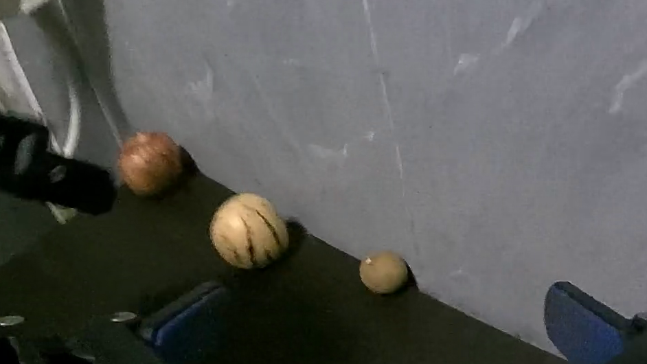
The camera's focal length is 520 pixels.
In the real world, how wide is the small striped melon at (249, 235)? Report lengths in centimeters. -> approx. 5.0 centimeters
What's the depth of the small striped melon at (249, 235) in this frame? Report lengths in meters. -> approx. 0.330 meters
